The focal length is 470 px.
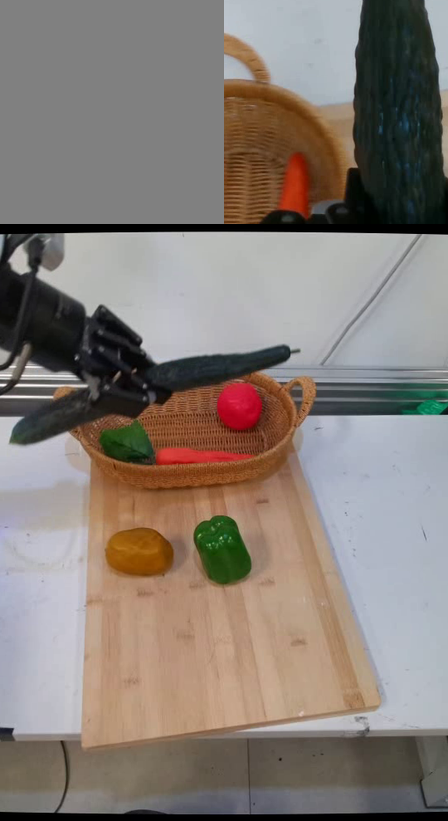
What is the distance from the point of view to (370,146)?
150mm

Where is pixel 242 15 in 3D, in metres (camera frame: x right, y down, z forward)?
(-0.135, -0.139, 0.673)

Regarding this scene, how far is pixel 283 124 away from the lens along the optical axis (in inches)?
19.21

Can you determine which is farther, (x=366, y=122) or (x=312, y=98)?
(x=312, y=98)

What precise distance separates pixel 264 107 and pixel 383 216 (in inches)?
13.89

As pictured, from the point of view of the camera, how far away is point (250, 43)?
0.638 m

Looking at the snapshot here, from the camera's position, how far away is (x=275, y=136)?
496 millimetres

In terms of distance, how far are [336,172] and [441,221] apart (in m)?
0.276

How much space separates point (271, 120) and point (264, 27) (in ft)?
0.673

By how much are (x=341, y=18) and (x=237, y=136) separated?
0.229 meters

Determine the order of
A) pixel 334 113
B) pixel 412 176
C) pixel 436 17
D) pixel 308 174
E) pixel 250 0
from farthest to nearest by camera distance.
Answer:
1. pixel 250 0
2. pixel 436 17
3. pixel 334 113
4. pixel 308 174
5. pixel 412 176

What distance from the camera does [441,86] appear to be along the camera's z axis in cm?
54.6

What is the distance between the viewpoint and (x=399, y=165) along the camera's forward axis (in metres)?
0.146

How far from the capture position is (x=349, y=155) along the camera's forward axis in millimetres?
496

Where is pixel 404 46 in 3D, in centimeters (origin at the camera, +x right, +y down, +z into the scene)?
(2.0, -2.0, 14.4)

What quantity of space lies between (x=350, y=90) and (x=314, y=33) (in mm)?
112

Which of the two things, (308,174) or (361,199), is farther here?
(308,174)

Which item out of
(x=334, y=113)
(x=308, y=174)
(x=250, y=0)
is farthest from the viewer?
(x=250, y=0)

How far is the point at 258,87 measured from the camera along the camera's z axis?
1.535 ft

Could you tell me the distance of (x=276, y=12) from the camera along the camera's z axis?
66.4 cm

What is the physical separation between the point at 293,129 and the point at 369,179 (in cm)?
33.3

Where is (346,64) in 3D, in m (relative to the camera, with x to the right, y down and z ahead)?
(0.013, -0.059, 0.589)
